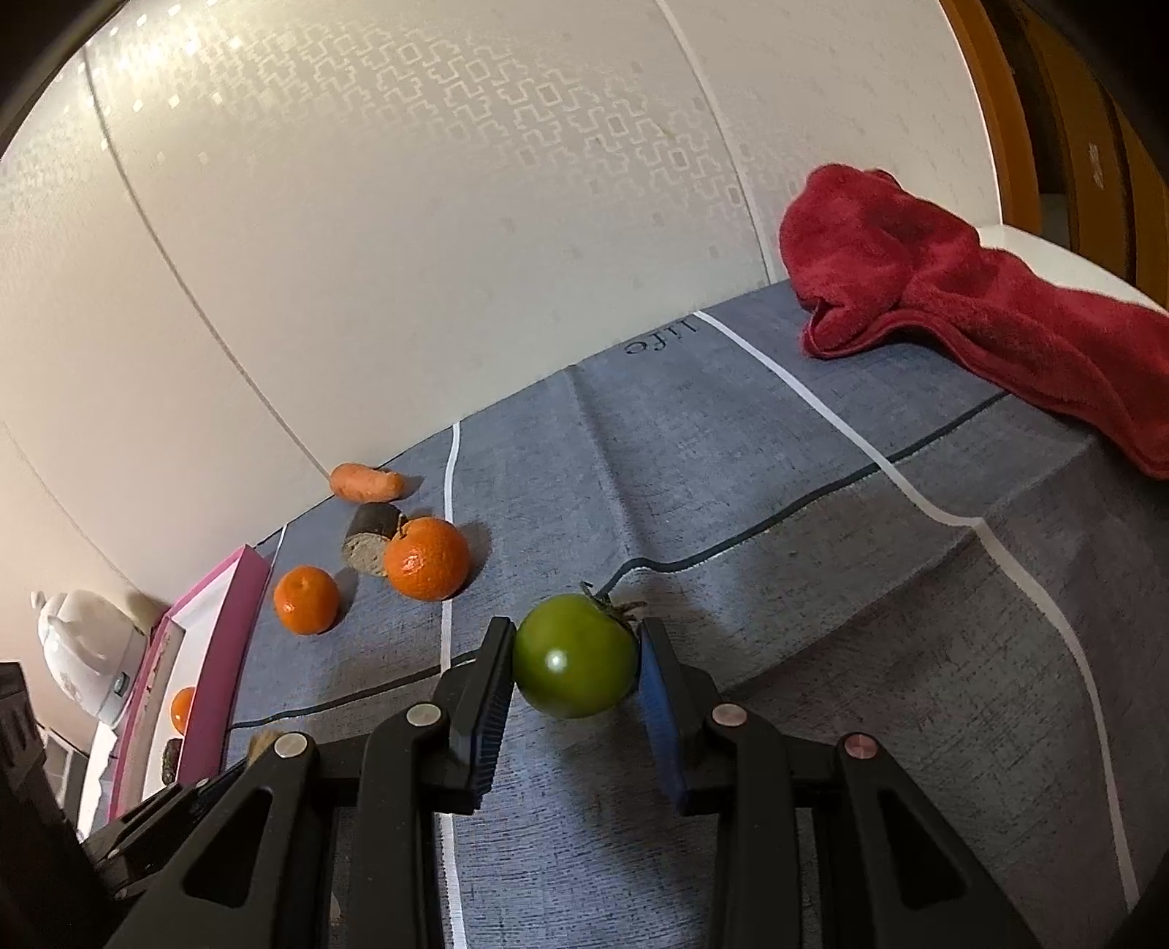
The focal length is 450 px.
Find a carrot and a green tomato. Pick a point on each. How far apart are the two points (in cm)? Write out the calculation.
Carrot: at (355, 482), depth: about 29.5 cm
Green tomato: at (574, 661), depth: about 10.0 cm
Offset across the image: about 16.6 cm
Depth offset = 29.5 - 10.0 = 19.5 cm
Total distance = sqrt(offset across the image^2 + depth offset^2) = sqrt(16.6^2 + 19.5^2) = 25.6 cm
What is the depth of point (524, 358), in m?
0.310
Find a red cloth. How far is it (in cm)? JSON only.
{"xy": [874, 258], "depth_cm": 18.9}
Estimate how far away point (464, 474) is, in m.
0.272
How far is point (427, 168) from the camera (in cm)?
21.4
